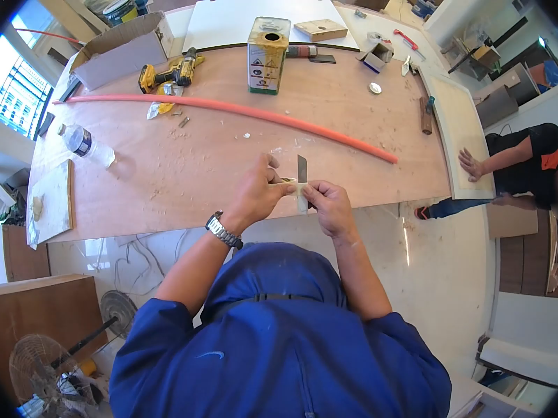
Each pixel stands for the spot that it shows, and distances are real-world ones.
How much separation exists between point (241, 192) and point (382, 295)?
1.069ft

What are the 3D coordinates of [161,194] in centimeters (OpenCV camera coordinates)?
(-35.4, -4.6, 58.1)

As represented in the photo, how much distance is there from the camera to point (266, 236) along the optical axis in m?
1.387

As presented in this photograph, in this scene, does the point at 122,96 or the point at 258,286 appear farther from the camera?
the point at 122,96

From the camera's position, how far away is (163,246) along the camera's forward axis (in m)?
1.281

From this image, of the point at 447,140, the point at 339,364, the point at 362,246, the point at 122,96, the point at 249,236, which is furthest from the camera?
the point at 249,236

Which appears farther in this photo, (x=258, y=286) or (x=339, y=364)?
(x=258, y=286)

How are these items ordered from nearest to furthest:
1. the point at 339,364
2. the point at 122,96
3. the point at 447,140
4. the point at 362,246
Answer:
the point at 339,364, the point at 362,246, the point at 122,96, the point at 447,140

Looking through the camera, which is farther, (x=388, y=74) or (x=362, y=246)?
(x=388, y=74)

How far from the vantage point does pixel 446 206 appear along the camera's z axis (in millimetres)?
1235

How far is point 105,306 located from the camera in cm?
118.5

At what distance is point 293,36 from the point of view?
2.305ft

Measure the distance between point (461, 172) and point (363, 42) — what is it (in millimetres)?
767

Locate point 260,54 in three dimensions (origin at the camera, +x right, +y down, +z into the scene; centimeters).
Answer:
(-5.1, -41.6, 47.0)

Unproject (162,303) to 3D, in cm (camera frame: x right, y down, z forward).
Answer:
(-16.9, 13.6, 25.6)

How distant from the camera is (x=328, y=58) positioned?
2.332 feet

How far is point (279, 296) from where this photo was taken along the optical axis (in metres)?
0.295

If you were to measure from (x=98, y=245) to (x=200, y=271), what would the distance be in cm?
161.4

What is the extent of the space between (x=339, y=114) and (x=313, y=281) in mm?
583

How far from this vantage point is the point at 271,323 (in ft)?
0.746

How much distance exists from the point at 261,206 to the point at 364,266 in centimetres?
21.6

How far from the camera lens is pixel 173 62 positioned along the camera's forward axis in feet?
2.011

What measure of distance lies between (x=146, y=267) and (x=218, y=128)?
116.6 cm
